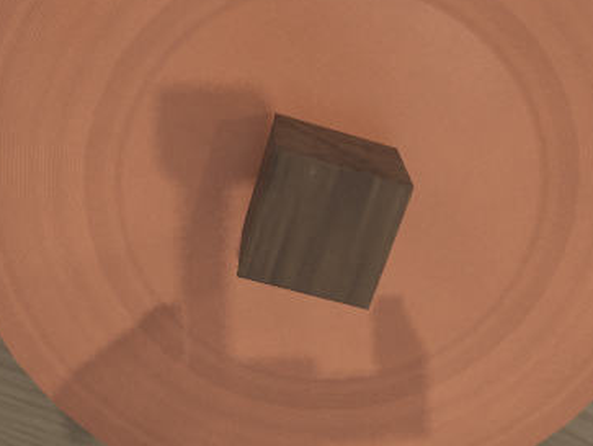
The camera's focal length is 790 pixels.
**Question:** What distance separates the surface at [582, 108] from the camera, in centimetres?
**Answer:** around 24.8cm

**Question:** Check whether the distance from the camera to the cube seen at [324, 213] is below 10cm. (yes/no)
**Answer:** no

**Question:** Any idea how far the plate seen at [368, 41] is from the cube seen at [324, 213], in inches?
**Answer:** around 2.3in

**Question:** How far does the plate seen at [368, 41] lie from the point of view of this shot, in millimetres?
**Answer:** around 244mm

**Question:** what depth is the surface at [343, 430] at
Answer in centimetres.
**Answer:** around 29.1cm

